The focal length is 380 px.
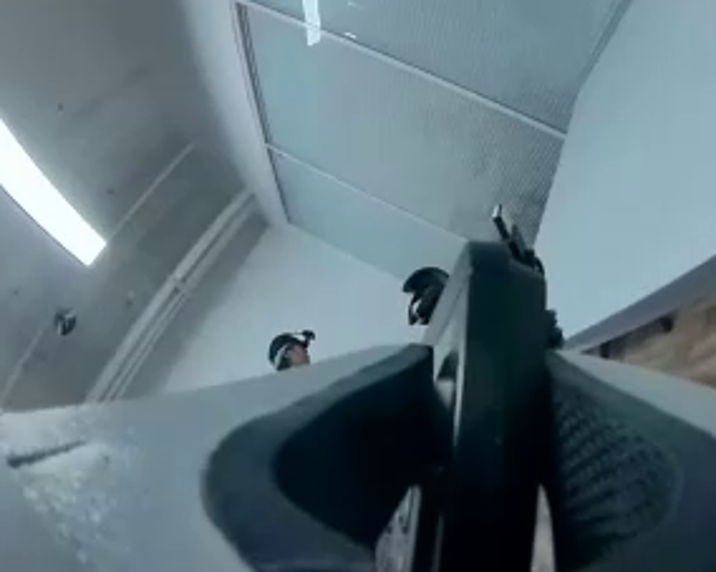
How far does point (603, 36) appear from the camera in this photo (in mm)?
855

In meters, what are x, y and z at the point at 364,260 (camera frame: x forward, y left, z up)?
(3.516, -0.052, 0.221)

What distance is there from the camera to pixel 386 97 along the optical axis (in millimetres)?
1656

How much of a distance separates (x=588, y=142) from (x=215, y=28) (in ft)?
6.963

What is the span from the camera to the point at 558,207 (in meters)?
0.813

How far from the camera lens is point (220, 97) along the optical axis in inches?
97.93

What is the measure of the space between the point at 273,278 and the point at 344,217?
1.064 metres

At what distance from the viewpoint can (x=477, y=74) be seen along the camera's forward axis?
50.13 inches

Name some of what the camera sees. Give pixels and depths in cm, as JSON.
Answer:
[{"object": "keyboard", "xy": [487, 490], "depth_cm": 8.5}]

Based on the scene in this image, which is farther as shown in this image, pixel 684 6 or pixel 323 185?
pixel 323 185

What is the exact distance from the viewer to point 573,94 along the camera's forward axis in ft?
3.651

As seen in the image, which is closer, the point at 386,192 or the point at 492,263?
the point at 492,263

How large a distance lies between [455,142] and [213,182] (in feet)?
9.366

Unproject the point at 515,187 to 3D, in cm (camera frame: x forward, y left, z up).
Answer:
(171.9, -76.4, 46.2)

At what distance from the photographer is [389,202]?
8.087 feet

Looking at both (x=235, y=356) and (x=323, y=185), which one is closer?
(x=323, y=185)

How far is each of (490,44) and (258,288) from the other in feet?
10.028

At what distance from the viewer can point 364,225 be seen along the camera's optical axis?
2.926 m
